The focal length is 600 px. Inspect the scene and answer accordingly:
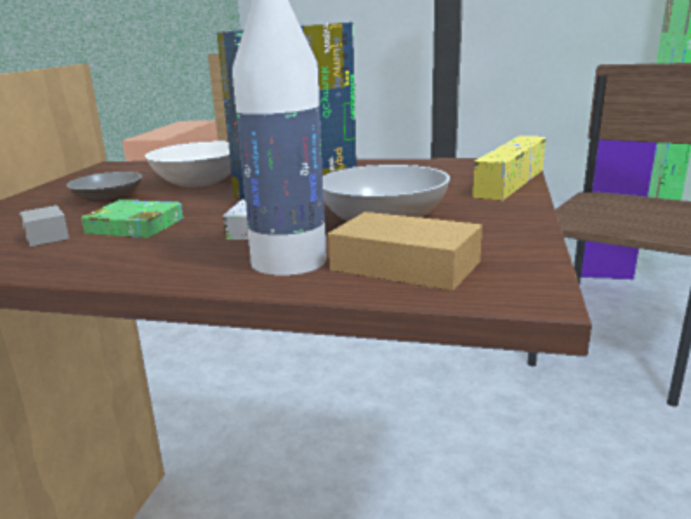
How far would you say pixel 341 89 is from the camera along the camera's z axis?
84.0 cm

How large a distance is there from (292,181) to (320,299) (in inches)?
4.36

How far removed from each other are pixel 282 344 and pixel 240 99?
163.2cm

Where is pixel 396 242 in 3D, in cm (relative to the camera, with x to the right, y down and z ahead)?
(4.4, -1.5, 53.8)

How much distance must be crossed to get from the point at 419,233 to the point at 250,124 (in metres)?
0.179

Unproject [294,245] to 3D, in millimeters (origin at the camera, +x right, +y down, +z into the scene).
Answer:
(-48, -13, 565)

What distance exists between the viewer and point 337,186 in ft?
2.470

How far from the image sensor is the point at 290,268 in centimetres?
57.2

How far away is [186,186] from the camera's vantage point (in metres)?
0.929

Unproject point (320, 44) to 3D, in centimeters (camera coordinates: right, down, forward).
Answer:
(-3.4, -28.1, 80.3)

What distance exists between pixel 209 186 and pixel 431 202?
405 millimetres

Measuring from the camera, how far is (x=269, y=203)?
0.551 metres

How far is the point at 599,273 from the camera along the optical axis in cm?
255.0

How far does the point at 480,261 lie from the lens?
1.926 ft

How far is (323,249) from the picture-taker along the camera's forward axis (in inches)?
23.41

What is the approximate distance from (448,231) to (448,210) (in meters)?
0.199

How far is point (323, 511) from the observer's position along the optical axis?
1354 mm
